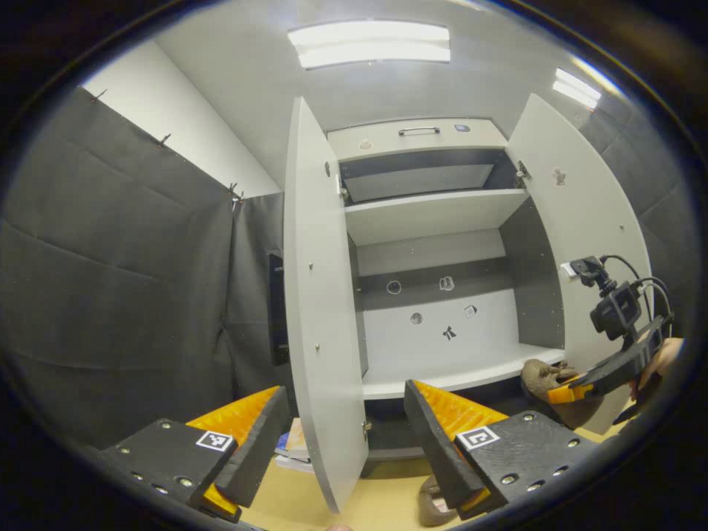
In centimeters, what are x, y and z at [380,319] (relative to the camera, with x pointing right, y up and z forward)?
(8.3, -19.3, 71.9)

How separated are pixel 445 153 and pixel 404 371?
74.2 cm

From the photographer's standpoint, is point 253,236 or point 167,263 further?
point 253,236

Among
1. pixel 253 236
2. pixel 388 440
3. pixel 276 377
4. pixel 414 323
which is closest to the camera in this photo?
pixel 388 440

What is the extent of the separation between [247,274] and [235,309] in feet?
0.721

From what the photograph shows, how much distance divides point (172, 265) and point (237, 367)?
0.642m

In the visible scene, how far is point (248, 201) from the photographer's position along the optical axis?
4.509 feet

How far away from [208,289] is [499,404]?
1.330 metres

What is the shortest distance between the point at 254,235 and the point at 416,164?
100.1cm

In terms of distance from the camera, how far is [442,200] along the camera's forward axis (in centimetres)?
51.6

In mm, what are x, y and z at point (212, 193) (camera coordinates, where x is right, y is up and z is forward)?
(-875, 518, 1221)

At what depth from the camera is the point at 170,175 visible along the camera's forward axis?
2.864 ft

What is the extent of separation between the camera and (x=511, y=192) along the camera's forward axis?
1.546 ft

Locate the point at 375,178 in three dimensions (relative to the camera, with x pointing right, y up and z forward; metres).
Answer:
(0.072, 0.314, 0.705)

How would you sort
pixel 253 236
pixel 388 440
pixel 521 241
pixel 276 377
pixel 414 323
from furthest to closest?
1. pixel 253 236
2. pixel 276 377
3. pixel 414 323
4. pixel 521 241
5. pixel 388 440

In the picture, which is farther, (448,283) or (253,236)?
(253,236)

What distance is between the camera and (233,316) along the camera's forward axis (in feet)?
3.508

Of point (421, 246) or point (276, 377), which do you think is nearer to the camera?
point (421, 246)

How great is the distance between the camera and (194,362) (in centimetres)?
79.1

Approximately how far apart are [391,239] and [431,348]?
0.412m

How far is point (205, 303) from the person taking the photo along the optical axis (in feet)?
3.215

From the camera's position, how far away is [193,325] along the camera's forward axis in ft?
2.836

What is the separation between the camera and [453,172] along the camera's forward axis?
652mm
